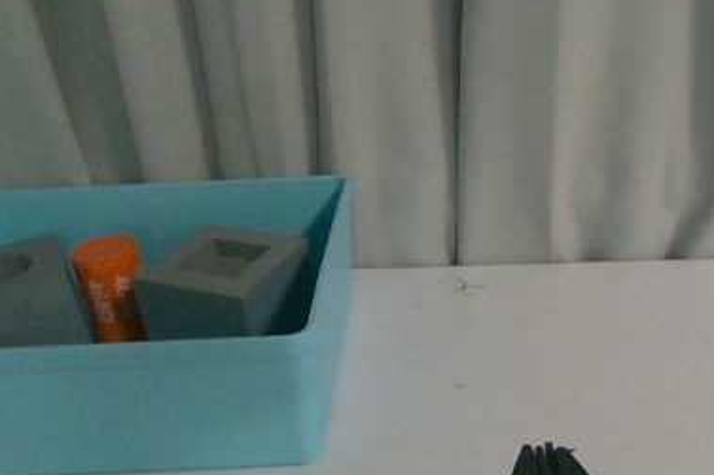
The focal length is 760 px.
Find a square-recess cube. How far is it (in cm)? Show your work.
Location: (232, 282)
Edges: (135, 286), (301, 276)
Size in the image = √((301 − 135)² + (286 − 276)²) = 166 px
True size ≈ 11.2 cm
Depth = focal length × true size / size in the image = 760 × 11.2 / 166 = 51.3 cm
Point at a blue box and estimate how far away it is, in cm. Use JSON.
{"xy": [222, 402], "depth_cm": 43.8}
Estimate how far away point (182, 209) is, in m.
0.618
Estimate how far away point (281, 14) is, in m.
0.559
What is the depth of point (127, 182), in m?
0.653
